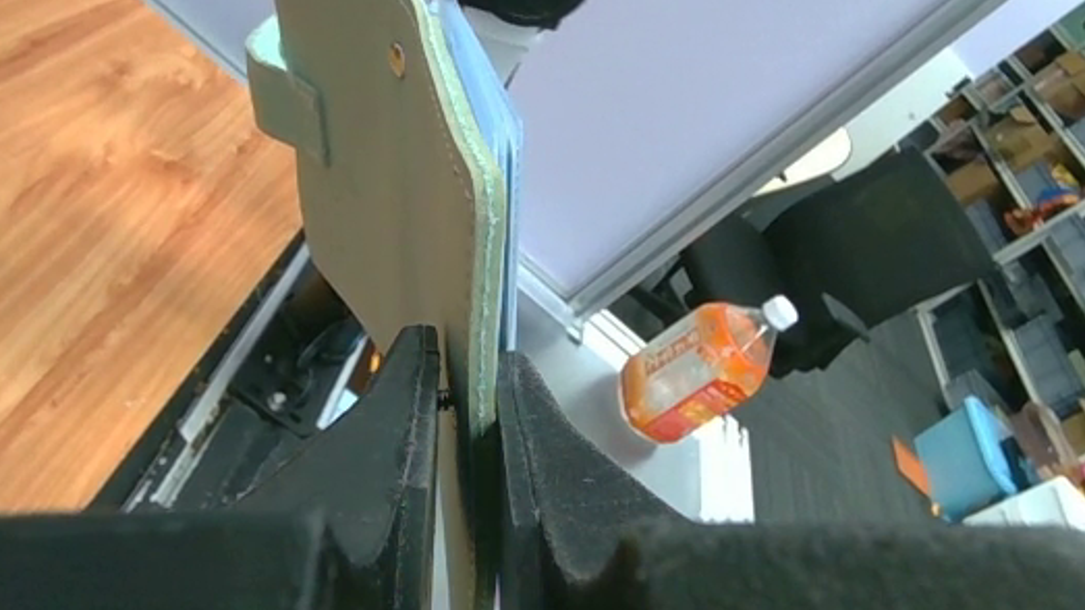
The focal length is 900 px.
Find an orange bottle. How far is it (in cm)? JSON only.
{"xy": [698, 372], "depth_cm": 89.7}
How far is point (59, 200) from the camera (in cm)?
63.6
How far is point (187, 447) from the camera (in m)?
0.59
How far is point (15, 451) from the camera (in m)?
0.51
